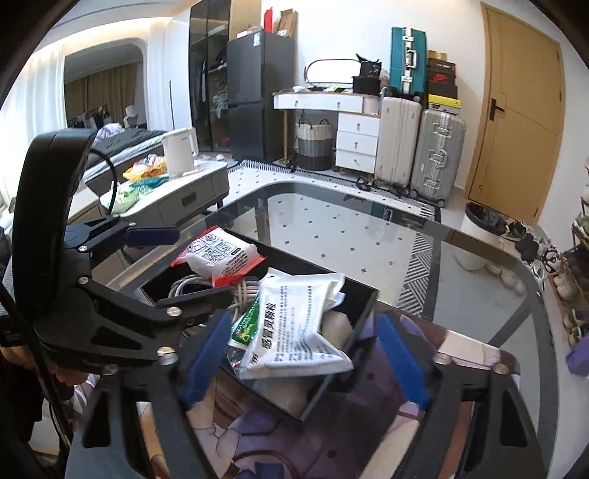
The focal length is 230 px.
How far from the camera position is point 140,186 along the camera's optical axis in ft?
2.65

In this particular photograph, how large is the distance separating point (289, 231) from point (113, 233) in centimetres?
30.3

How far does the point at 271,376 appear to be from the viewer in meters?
0.12

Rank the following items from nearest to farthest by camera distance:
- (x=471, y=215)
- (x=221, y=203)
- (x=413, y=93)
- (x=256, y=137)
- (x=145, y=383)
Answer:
(x=145, y=383) < (x=471, y=215) < (x=221, y=203) < (x=413, y=93) < (x=256, y=137)

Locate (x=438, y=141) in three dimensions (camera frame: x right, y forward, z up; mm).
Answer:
(939, 1242, 804)

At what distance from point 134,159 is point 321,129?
1548mm

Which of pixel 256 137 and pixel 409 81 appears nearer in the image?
pixel 409 81

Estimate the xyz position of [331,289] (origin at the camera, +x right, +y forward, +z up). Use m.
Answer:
(0.019, 0.161, -0.024)

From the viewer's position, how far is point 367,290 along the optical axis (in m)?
0.18

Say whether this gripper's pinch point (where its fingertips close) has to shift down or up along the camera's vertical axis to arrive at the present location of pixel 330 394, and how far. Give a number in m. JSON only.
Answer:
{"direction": "down", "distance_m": 0.086}

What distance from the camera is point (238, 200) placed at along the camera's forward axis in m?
0.48

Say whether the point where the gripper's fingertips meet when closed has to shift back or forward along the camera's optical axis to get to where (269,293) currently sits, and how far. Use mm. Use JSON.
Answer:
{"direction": "forward", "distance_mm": 36}

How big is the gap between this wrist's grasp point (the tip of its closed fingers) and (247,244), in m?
0.09

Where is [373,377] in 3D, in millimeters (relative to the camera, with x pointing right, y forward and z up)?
(65, 184, -114)

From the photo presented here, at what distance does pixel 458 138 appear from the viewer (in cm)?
114.2

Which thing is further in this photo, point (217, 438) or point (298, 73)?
point (298, 73)

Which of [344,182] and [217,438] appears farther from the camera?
[344,182]

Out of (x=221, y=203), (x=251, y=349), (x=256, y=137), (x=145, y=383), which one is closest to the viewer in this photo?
(x=145, y=383)

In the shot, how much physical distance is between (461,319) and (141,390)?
32.9 centimetres

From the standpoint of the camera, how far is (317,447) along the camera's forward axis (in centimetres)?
13.2

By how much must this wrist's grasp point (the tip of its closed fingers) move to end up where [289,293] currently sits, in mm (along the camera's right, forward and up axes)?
(-12, 33, 10)

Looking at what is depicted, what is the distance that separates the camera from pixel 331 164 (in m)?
1.99

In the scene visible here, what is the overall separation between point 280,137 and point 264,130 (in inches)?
8.55

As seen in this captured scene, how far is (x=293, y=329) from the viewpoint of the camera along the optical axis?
0.458ft

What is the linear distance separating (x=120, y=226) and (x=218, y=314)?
130 mm

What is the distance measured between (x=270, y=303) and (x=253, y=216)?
31.8cm

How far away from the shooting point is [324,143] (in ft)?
6.00
